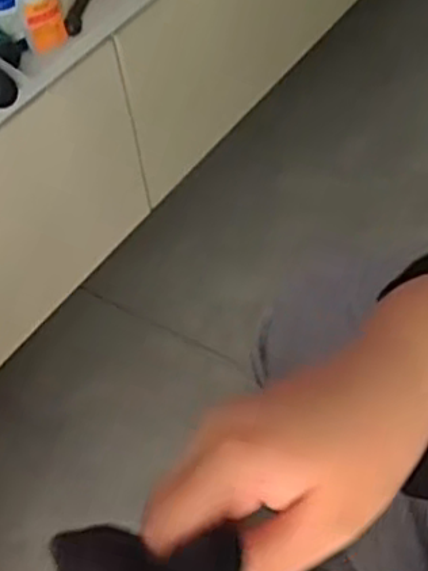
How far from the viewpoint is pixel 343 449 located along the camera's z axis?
11.30 inches

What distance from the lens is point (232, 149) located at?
4.112 ft

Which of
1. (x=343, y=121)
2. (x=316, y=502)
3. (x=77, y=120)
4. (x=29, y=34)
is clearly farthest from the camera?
(x=343, y=121)

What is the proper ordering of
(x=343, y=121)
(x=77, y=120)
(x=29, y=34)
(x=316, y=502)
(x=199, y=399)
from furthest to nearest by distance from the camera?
(x=343, y=121) → (x=199, y=399) → (x=77, y=120) → (x=29, y=34) → (x=316, y=502)

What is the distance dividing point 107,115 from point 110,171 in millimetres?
62

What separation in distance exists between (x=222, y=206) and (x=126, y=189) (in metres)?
0.37

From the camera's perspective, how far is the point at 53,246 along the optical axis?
85.7 cm

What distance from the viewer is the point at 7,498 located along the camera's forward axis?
0.96 metres

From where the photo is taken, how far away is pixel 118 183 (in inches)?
34.97

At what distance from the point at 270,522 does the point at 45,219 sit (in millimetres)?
607

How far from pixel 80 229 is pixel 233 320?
33.5cm

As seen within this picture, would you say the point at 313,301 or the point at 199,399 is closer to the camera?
the point at 313,301

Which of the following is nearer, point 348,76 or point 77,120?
point 77,120

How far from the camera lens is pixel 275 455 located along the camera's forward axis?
27.9 centimetres

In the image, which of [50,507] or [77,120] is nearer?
[77,120]

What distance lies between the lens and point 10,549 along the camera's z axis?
36.30 inches

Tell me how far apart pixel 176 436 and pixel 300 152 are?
22.22 inches

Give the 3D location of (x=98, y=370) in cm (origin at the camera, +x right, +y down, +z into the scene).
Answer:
(-13.8, 10.3, 103.3)

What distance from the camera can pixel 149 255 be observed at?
1199 mm

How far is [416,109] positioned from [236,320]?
1.690 feet

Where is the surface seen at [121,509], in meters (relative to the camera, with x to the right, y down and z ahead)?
(-0.103, 0.250, 0.952)

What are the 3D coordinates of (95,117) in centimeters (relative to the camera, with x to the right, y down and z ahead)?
(-11.1, -15.9, 82.3)

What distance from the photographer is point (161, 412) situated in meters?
1.04
